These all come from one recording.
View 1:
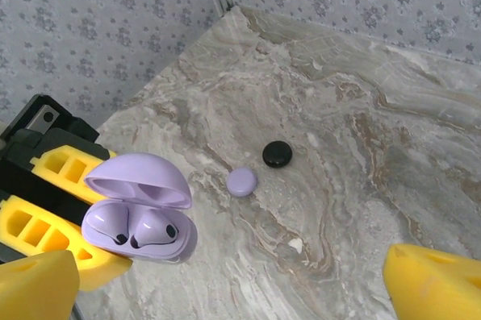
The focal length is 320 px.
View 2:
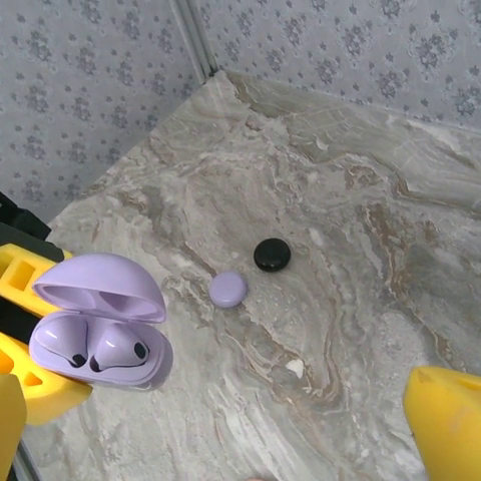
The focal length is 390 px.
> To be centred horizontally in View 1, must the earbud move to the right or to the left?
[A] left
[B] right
[B] right
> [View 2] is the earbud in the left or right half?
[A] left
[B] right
[A] left
